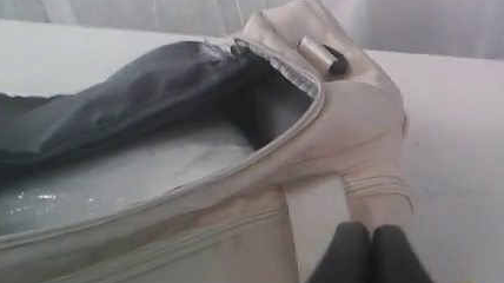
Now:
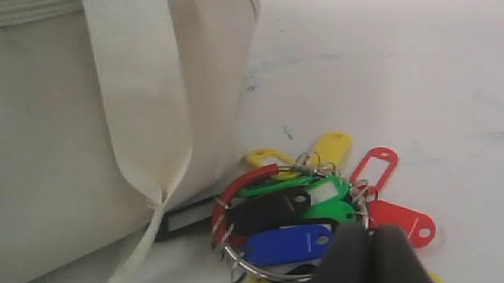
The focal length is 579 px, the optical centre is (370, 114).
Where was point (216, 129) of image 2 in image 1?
out of view
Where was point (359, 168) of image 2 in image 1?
out of view
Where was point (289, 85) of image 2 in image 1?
[428, 222]
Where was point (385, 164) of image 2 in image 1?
out of view
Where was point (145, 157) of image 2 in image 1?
out of view
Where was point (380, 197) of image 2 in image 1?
out of view
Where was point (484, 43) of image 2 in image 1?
out of view
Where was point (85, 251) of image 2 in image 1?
out of view
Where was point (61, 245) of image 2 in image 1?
out of view
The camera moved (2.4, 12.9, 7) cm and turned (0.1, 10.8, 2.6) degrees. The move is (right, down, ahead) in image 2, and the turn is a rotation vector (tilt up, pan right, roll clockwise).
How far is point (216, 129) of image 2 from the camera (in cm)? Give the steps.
In image 1: out of view, so can't triangulate
Depth ≈ 33.3 cm
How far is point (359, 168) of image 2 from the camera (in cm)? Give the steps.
In image 1: out of view, so can't triangulate
Depth ≈ 39.9 cm
